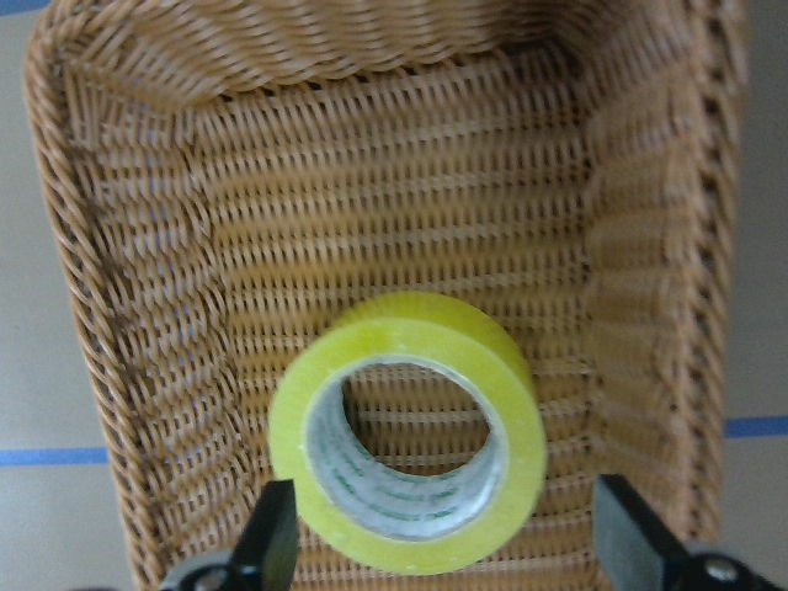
How deep is the tape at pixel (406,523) relative to the fingertips, in the gripper's pointing direction, in centimeters? Return JSON.
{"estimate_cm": 8.1}
Is the gripper's aim off the tape by no more than 2 cm? Return JSON.
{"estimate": false}
